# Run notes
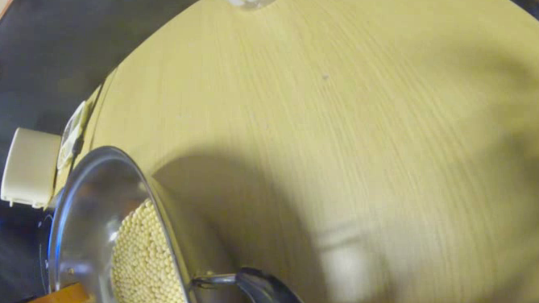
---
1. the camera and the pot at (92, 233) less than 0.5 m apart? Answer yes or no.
yes
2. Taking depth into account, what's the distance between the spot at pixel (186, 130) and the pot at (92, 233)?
approximately 0.173 m
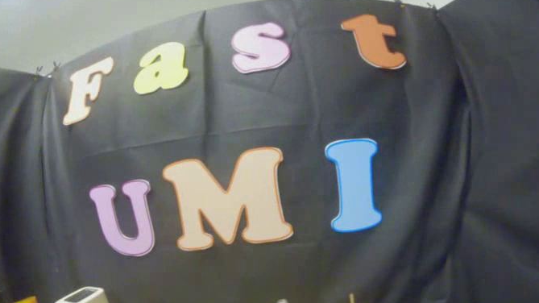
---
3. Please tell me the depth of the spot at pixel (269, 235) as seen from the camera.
approximately 0.748 m
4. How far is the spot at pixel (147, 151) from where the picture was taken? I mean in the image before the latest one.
approximately 0.289 m
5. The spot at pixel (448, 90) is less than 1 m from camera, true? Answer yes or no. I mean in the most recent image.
yes
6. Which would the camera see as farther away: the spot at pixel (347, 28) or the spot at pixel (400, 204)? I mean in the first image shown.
the spot at pixel (347, 28)
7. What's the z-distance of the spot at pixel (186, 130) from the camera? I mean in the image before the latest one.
approximately 0.257 m
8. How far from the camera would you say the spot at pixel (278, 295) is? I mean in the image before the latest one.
approximately 0.075 m
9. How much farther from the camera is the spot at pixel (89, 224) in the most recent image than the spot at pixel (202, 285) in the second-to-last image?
0.686 m
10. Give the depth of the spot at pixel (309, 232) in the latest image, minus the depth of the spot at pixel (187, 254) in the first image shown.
0.655 m
